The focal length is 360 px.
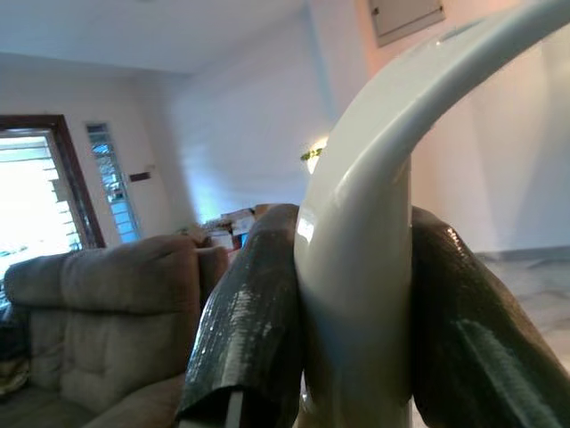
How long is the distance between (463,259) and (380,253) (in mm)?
18

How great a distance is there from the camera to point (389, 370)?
0.212 feet

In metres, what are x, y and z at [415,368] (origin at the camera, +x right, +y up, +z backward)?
(0.023, -0.028, -0.064)

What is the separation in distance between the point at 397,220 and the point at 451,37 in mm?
35

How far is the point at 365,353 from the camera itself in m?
0.063

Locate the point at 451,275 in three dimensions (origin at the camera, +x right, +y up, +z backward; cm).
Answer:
(2.8, -1.1, -6.1)

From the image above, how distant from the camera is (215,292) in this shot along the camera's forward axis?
0.215 feet

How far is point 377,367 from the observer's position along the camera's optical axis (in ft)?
0.210

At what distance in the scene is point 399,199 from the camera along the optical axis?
5.7 cm

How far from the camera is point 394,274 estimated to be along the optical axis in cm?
6.0

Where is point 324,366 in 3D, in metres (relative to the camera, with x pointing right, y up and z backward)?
(0.007, -0.029, -0.066)

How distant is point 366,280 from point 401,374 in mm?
22

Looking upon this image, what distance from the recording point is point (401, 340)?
6.3 centimetres

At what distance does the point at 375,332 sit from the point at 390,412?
2.0 cm

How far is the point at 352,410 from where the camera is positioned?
0.069 m

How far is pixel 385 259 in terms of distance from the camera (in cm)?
5.8
